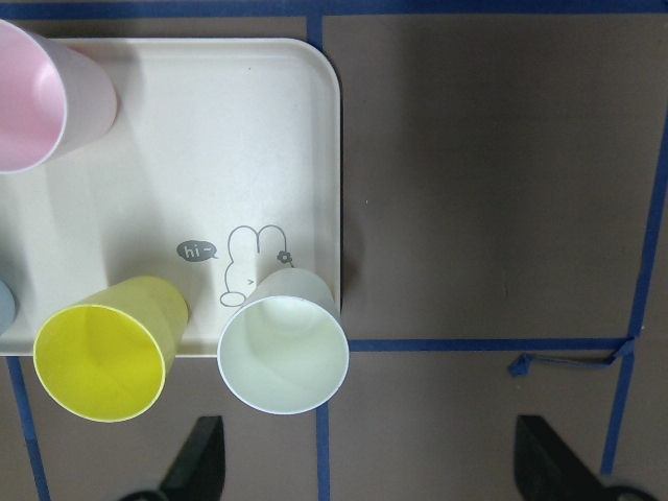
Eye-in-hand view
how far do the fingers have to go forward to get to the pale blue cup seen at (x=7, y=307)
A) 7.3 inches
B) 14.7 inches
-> A
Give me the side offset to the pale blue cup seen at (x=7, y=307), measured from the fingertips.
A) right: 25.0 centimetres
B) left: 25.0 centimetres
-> B
